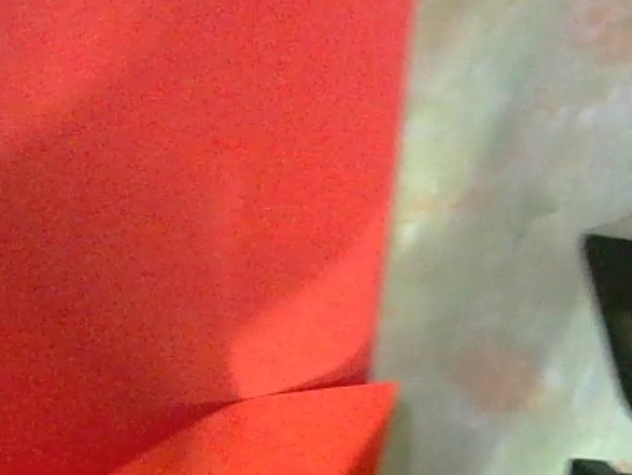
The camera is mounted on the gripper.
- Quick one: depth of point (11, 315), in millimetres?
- 80 millimetres.
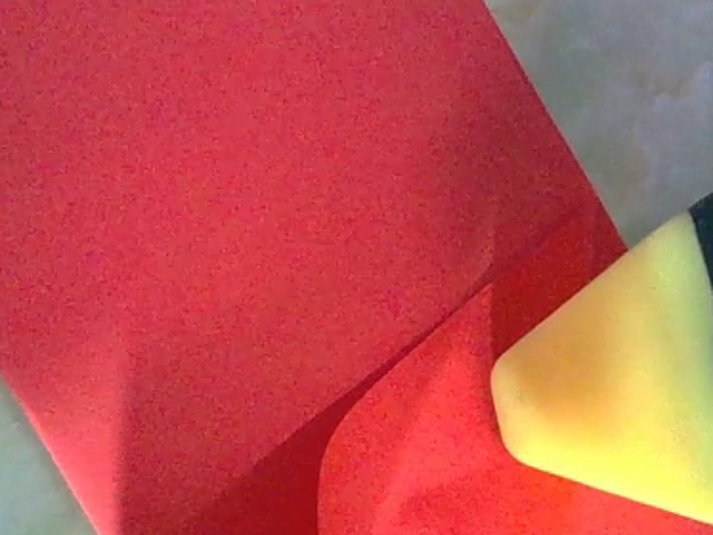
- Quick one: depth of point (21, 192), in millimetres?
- 91 millimetres.
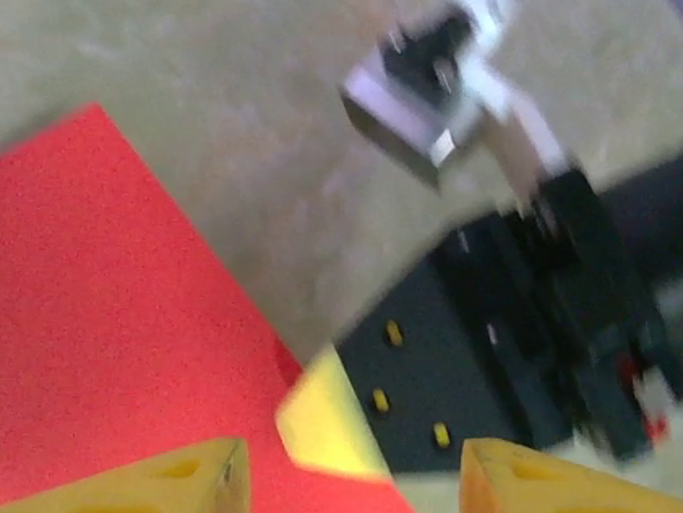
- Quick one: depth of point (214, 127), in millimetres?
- 259 millimetres.
